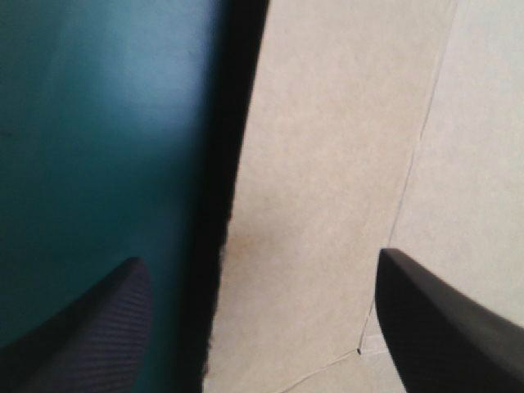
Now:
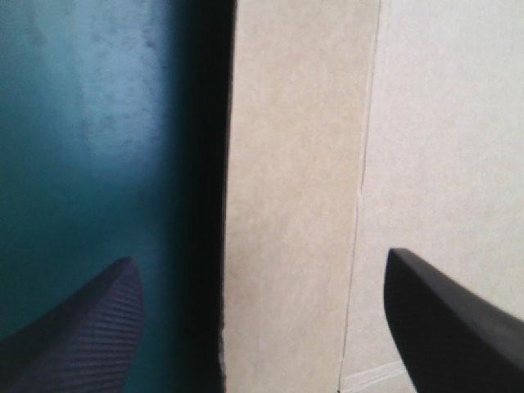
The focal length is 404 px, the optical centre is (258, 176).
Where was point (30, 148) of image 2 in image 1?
out of view
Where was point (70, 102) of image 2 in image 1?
out of view
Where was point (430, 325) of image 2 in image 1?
on the gripper
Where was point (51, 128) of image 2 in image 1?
out of view
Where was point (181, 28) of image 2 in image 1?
out of view
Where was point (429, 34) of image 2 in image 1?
out of view
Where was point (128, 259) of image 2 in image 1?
on the gripper
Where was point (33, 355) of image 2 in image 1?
on the gripper
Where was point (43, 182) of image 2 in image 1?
out of view
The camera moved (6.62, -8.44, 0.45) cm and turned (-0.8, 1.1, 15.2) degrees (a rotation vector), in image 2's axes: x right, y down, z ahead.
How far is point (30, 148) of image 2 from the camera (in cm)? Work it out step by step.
Match in image 1: out of view, so can't triangulate
Depth by eye ≈ 14.1 cm
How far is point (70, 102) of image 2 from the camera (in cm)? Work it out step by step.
Match in image 1: out of view, so can't triangulate
Depth by eye ≈ 14.4 cm
